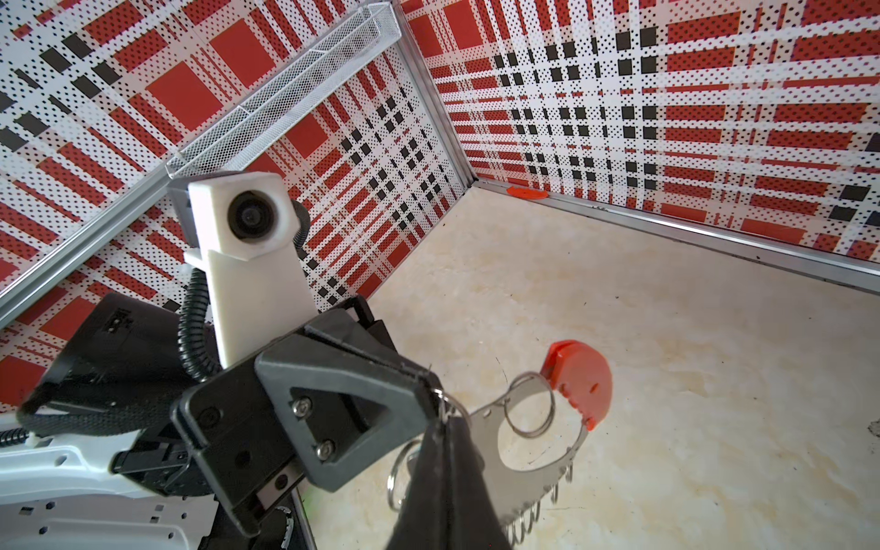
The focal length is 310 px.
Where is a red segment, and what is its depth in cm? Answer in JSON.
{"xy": [194, 106], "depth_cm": 51.0}
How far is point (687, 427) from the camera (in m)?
0.364
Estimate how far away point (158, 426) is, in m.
0.180
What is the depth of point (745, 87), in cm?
36.9
